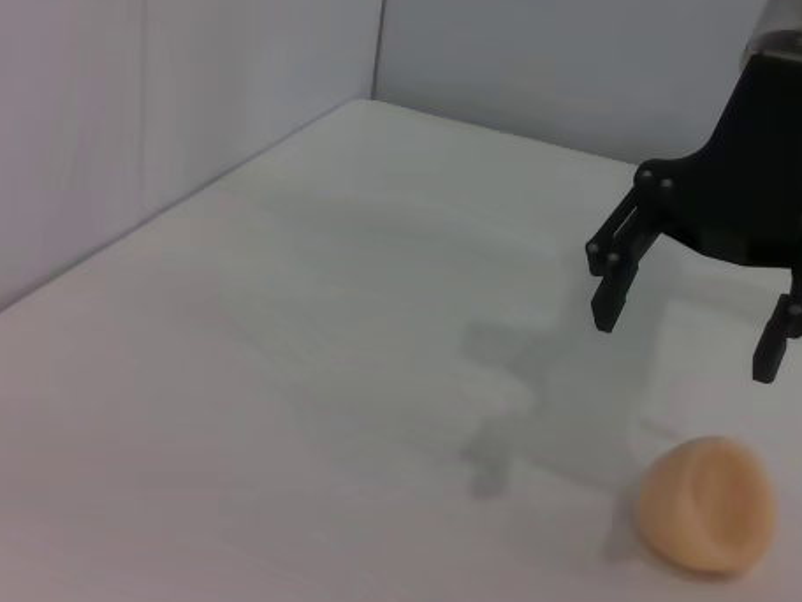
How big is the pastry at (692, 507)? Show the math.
True size ≈ 5.7 cm
Opposite edges: (634, 507), (774, 507)
Size in the image = 774 - 634 = 140 px
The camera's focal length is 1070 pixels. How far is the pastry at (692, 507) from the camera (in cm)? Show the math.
Depth = focal length * true size / size in the image = 1070 * 5.7 / 140 = 43.6 cm
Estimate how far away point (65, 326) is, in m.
0.538
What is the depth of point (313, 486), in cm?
45.8
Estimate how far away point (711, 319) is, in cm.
66.2
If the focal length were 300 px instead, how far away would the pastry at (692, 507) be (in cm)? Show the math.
Depth = focal length * true size / size in the image = 300 * 5.7 / 140 = 12.2 cm
